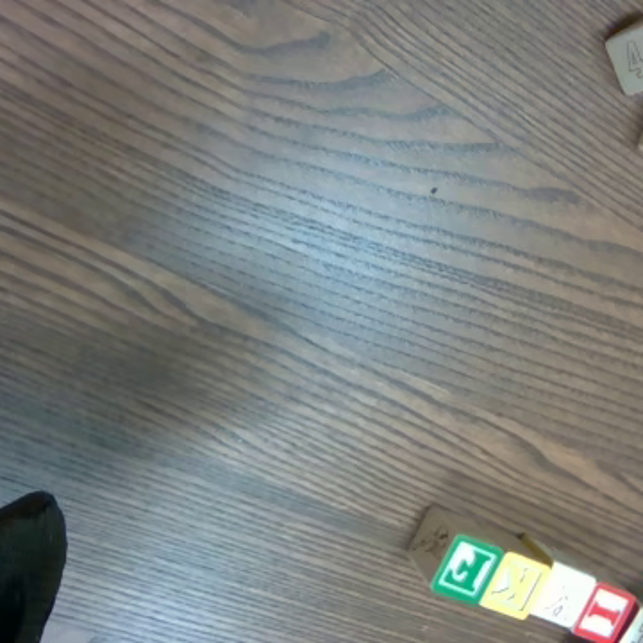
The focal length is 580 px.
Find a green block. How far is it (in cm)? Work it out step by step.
Position in the image: (470, 563)
Edges: (453, 597), (481, 541)
Span in pixels = √((481 − 453)² + (597 − 541)²) = 63 px
True span ≈ 2.9 cm
Distance = focal length × true span / span in pixels = 580 × 2.9 / 63 = 26.7 cm
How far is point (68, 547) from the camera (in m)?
0.247
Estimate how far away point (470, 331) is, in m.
0.288
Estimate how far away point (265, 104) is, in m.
0.244
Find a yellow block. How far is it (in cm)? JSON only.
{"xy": [522, 574], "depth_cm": 28.1}
